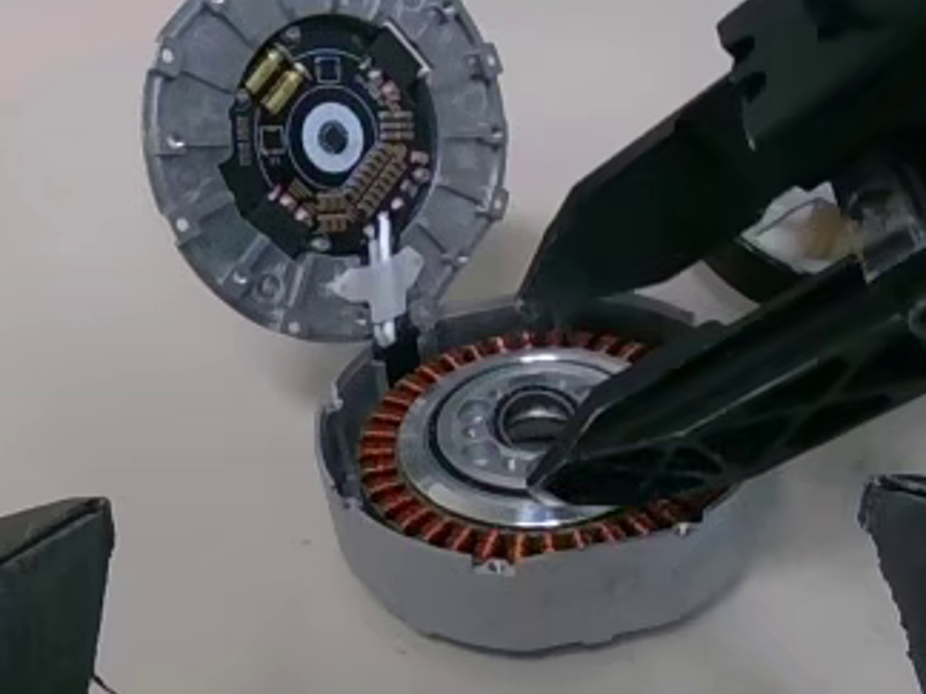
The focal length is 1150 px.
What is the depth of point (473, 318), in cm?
23.1
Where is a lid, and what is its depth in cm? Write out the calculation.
Position in the image: (324, 118)
Endpoints: (144, 132), (504, 132)
Size in the image = 504 - 144 = 360 px
Physical size: about 7.3 cm
Depth = focal length * physical size / size in the image = 1150 * 7.3 / 360 = 23.3 cm
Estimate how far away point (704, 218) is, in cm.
19.9
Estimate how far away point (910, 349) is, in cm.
15.8
